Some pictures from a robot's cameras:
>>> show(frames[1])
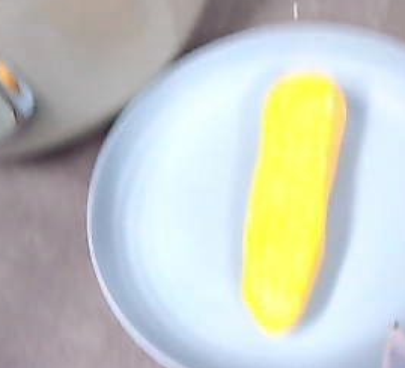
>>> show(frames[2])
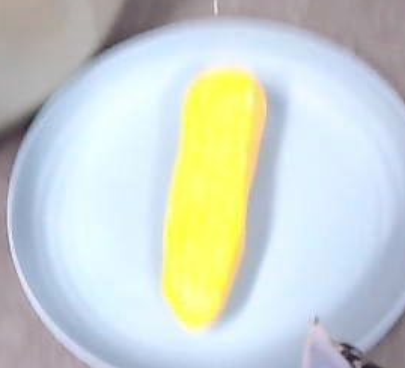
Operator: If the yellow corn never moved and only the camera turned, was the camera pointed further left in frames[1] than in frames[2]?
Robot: Yes.
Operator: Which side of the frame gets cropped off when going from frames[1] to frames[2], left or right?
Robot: Left.
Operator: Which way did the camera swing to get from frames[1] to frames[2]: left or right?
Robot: Right.
